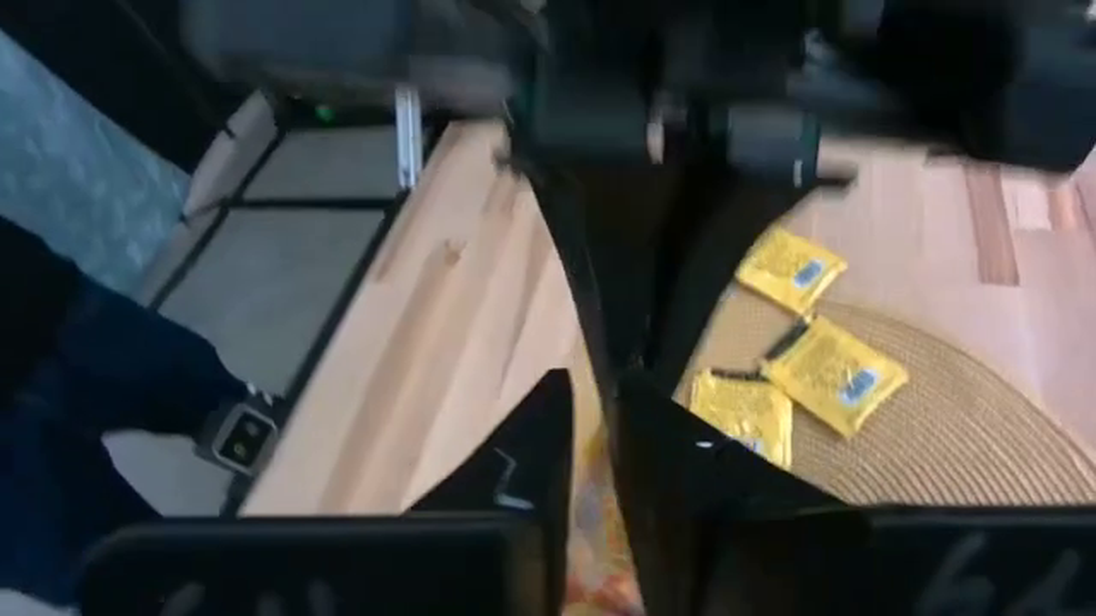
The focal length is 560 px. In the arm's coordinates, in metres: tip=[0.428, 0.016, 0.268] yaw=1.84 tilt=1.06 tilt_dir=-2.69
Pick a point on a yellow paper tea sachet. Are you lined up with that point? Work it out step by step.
Yellow paper tea sachet: at (737, 402)
Going straight down, the gripper lands: below the picture
Error right in the picture ≈ 0.040 m
Error up in the picture ≈ 0.130 m
Picture right, in the arm's axes = (cos(yaw), sin(yaw)) = (cos(1.84), sin(1.84)) = (-0.266, 0.964)
Picture up, in the arm's axes = (-sin(yaw), cos(yaw)) = (-0.964, -0.266)
Move = error right × picture right + error up × picture up = 0.040 × (-0.266, 0.964) + 0.130 × (-0.964, -0.266) = (-0.136, 0.004) m
Goal = tip + move = (0.428, 0.016) + (-0.136, 0.004) = (0.292, 0.020) m
Distance to move = √((-0.136)² + 0.004²) = 0.136 m
Lined up (within 0.02 m)? 0.136 ≥ 0.02, so no
